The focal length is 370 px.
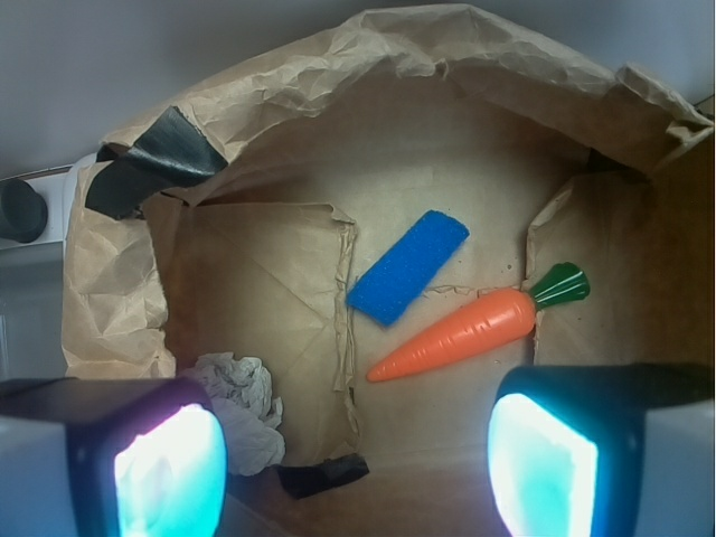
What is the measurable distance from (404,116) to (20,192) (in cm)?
24.5

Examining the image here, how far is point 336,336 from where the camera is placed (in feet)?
0.692

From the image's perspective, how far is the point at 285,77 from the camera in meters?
0.111

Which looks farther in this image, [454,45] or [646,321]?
[646,321]

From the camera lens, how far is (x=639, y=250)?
0.640 feet

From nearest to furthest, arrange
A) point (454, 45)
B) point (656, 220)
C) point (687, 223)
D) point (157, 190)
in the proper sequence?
1. point (157, 190)
2. point (454, 45)
3. point (687, 223)
4. point (656, 220)

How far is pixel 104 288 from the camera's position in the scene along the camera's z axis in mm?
106

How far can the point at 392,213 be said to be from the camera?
0.216 meters

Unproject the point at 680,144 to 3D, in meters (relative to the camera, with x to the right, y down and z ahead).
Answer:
(0.105, -0.040, 0.102)

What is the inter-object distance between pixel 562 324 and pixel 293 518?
180 millimetres

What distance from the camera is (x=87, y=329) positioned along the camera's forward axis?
0.355 ft

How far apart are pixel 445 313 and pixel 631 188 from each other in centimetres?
12.1

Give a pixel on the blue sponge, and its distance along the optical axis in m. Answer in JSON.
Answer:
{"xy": [407, 269], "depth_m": 0.193}

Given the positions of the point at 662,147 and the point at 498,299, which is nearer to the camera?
the point at 662,147

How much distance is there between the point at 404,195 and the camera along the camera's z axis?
21.6cm

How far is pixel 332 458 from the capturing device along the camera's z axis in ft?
0.664

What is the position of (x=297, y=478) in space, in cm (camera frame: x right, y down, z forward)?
(-2.3, 11.1, 19.7)
